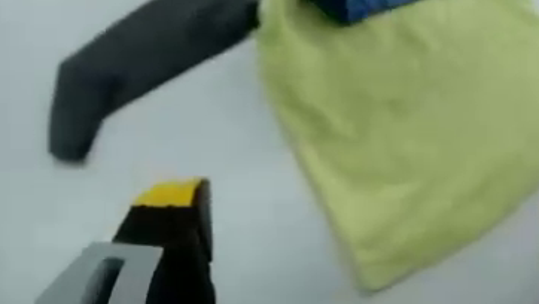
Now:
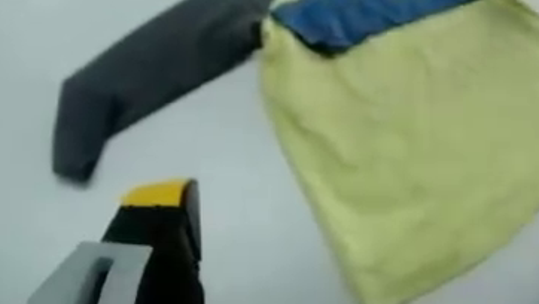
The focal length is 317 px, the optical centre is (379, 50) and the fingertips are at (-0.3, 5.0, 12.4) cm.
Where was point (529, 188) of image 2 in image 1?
[523, 168]
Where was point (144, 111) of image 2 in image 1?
[141, 90]
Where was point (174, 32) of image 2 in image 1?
[172, 13]
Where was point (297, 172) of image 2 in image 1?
[293, 148]
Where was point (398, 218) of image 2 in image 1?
[394, 194]
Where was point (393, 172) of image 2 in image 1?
[389, 149]
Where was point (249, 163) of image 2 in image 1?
[246, 139]
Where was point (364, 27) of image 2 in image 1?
[358, 8]
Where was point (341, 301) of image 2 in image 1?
[339, 277]
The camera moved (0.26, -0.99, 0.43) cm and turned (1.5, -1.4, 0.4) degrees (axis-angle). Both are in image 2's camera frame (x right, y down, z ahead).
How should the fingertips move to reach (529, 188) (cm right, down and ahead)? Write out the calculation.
In image 1: (523, 168)
Lens distortion: too large to triangulate
Depth ≈ 20.9 cm
Right of the camera ≈ 11.6 cm
Down from the camera ≈ 10.7 cm
From the fingertips = (right, down, depth) - fingertips = (11.6, 10.7, 20.9) - (-0.3, 5.0, 12.4) = (11.9, 5.7, 8.5) cm
Would the fingertips close on that exact spot? no
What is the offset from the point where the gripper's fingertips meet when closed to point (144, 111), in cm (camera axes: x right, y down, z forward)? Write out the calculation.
In image 1: (141, 90)
Lens distortion: too large to triangulate
Depth ≈ 20.1 cm
Right of the camera ≈ -19.1 cm
Down from the camera ≈ 5.0 cm
From the fingertips = (right, down, depth) - fingertips = (-19.1, 5.0, 20.1) - (-0.3, 5.0, 12.4) = (-18.8, 0.0, 7.7) cm
Would the fingertips close on that exact spot? no
